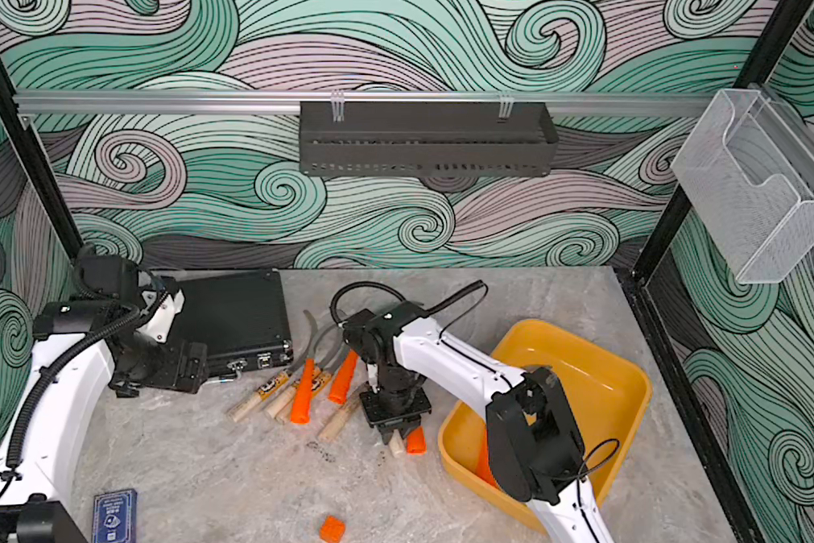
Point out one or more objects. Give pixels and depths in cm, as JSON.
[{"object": "black ribbed storage case", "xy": [224, 315], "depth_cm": 123.2}, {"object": "blue card pack", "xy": [113, 511], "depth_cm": 88.2}, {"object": "small orange block", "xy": [331, 529], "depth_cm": 85.9}]
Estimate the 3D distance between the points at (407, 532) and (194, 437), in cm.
38.4
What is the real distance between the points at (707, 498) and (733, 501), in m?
0.08
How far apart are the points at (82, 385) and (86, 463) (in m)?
0.50
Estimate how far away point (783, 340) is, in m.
0.90
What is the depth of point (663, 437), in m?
0.99
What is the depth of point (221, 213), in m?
1.18
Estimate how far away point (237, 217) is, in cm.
118.3
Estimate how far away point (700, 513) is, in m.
0.90
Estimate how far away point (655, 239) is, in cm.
120.1
